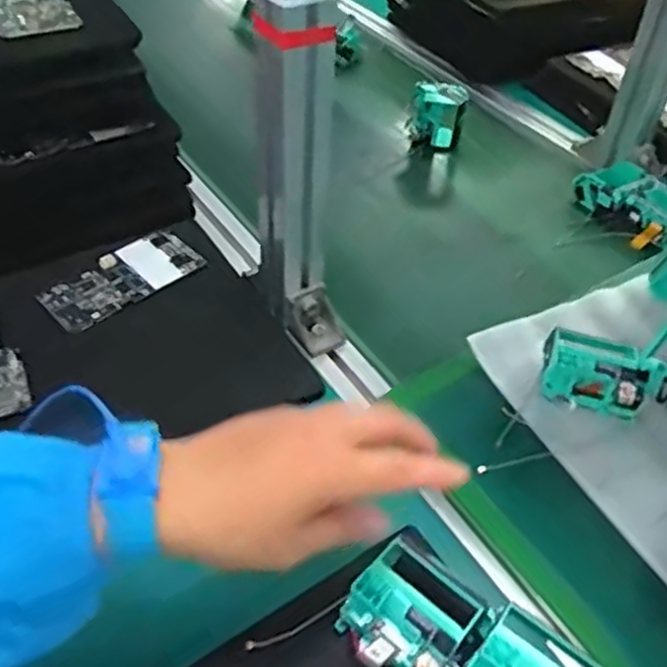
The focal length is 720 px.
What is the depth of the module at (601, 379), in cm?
55.2
